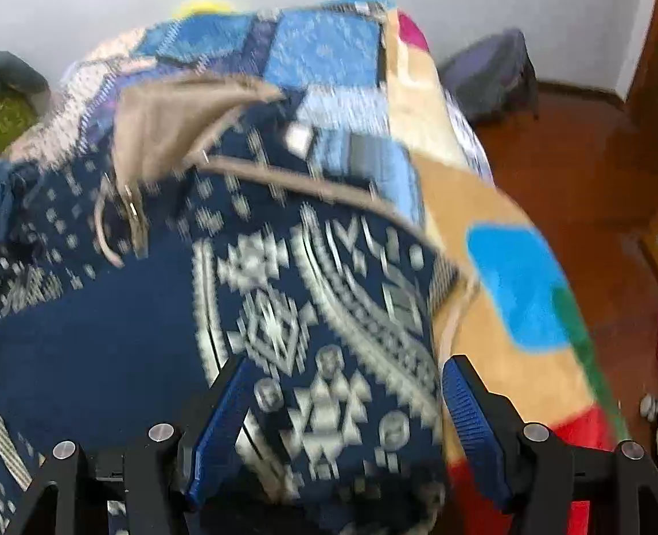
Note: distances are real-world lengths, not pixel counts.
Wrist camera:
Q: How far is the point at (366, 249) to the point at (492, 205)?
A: roughly 14.2 cm
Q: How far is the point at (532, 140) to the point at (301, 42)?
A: roughly 105.0 cm
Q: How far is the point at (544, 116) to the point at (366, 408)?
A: roughly 165.1 cm
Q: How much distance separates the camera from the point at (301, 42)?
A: roughly 54.7 cm
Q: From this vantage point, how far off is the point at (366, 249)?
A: roughly 19.6 cm
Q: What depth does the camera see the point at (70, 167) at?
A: roughly 29.0 cm
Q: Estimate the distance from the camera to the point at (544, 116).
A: roughly 126.8 cm
